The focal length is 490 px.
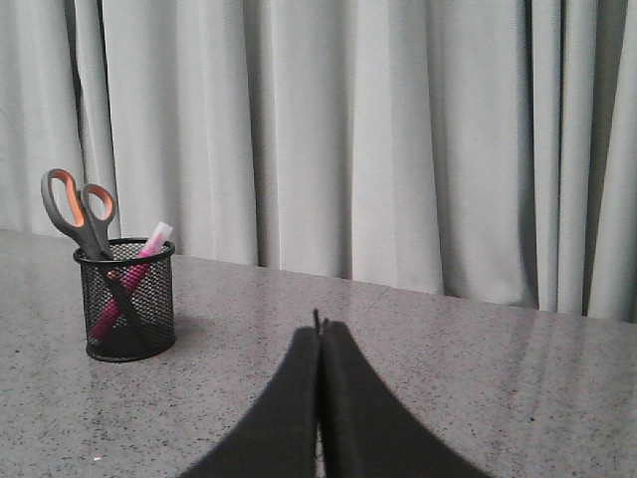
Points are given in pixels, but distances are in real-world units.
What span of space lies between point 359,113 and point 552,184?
9.97 inches

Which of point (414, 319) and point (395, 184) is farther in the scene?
point (395, 184)

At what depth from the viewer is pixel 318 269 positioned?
0.709m

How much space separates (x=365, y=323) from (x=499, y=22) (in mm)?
384

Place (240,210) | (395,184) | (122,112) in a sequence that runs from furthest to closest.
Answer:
(122,112)
(240,210)
(395,184)

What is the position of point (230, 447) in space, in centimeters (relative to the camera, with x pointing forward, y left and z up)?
(6.8, 1.3, -3.0)

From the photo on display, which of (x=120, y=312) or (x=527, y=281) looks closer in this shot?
(x=120, y=312)

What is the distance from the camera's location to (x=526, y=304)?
63.2 centimetres

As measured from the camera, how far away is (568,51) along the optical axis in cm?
54.5

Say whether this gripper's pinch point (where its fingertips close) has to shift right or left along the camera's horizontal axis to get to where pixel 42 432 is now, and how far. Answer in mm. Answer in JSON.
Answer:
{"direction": "left", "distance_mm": 196}

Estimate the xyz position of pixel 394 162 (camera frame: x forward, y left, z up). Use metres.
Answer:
(0.616, -0.092, 0.083)

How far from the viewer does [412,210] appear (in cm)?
62.6

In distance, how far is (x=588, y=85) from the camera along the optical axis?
546 millimetres

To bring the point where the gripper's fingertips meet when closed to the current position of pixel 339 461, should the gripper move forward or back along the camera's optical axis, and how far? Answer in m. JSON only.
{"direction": "back", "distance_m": 0.052}

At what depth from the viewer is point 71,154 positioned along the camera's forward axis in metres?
0.854

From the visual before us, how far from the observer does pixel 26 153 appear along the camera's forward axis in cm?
93.1

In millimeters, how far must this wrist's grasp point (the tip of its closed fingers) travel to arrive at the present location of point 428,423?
279

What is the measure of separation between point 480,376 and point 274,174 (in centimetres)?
43.4

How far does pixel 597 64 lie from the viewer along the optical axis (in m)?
0.552

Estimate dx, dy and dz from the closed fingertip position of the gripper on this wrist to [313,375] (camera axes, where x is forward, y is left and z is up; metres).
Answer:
(-0.029, 0.002, 0.005)

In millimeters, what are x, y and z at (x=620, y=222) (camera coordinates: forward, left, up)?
(559, -339, 7)

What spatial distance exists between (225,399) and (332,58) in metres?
0.468

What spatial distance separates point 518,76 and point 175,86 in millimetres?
520

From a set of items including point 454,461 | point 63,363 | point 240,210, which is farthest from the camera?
point 240,210

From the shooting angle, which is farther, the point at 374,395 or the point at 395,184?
the point at 395,184

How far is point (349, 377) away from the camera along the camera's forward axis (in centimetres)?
8.7

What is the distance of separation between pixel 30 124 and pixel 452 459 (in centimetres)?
103.8
